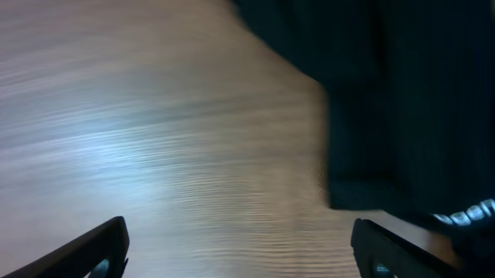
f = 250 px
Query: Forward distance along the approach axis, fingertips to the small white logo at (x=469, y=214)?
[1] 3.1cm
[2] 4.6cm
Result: [1]
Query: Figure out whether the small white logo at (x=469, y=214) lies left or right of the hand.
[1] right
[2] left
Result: [1]
